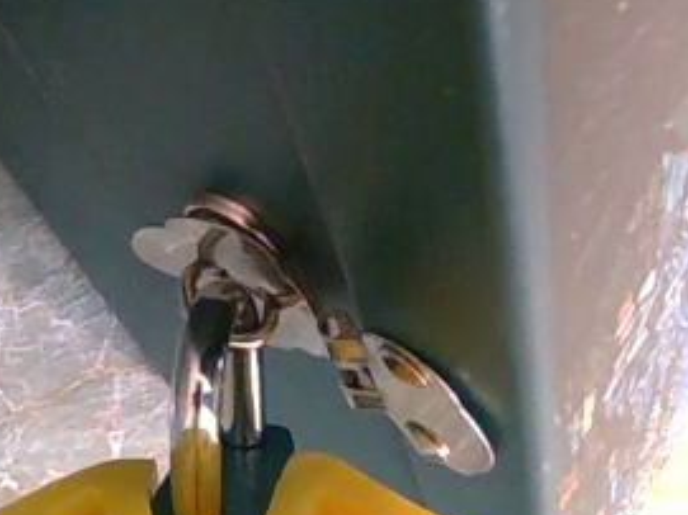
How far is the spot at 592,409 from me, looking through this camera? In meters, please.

0.097 meters.

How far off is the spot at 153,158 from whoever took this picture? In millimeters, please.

81 millimeters.

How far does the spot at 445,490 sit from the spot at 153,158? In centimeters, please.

4.9 centimeters.

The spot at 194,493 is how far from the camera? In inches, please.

3.1 inches.

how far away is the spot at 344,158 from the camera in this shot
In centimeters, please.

6.2 centimeters.

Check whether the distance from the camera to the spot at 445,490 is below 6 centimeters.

No.

